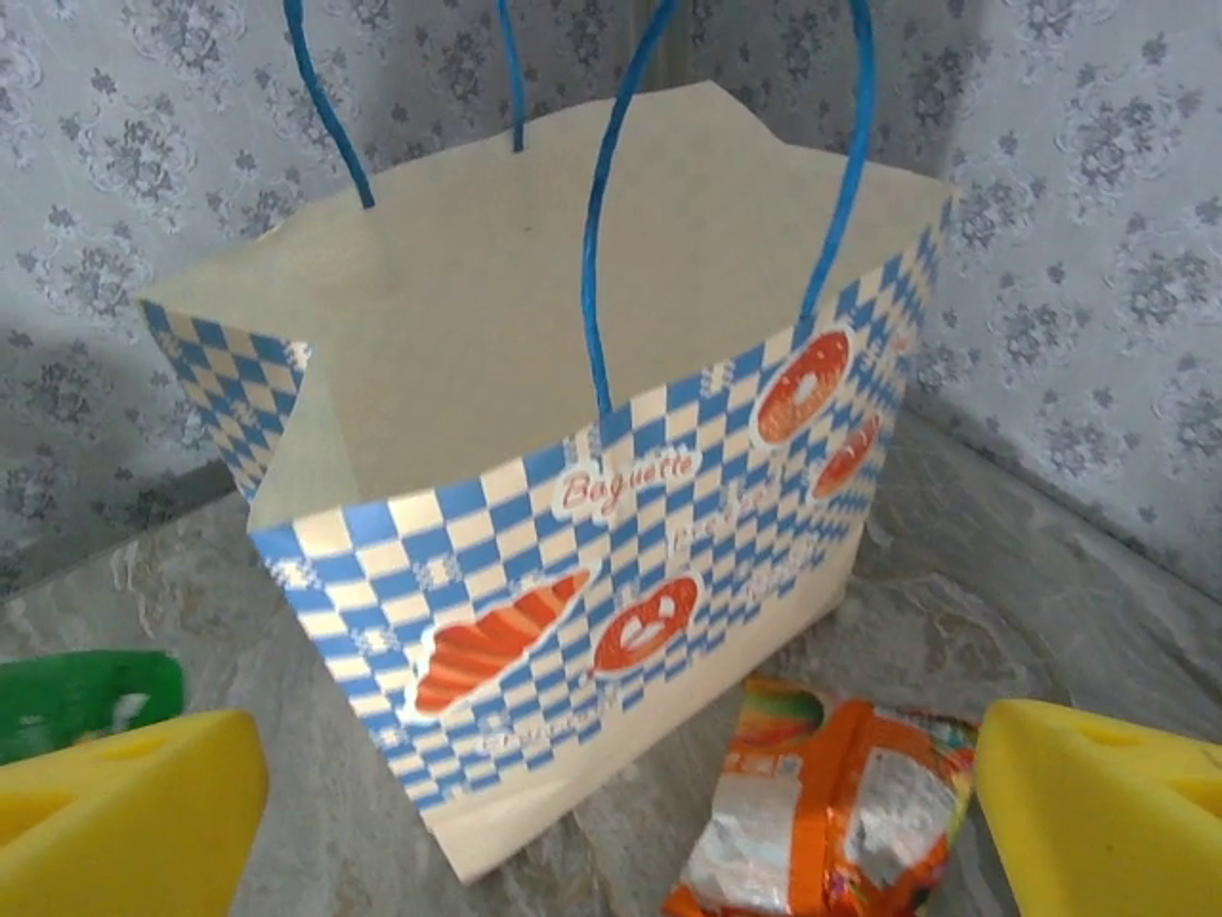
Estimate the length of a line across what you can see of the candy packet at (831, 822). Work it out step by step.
Actual size ≈ 10.9 cm
Opposite edges: (715, 796), (948, 848)
Size in pixels = √((948 - 715)² + (848 - 796)²) = 239 px
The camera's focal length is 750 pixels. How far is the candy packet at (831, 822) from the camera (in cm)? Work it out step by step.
Distance = focal length × actual size / size in pixels = 750 × 10.9 / 239 = 34.2 cm
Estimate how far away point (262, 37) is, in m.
0.472
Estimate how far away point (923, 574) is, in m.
0.486
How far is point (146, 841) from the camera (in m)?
0.072
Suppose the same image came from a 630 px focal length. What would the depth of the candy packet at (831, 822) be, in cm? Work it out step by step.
Distance = focal length × actual size / size in pixels = 630 × 10.9 / 239 = 28.7 cm
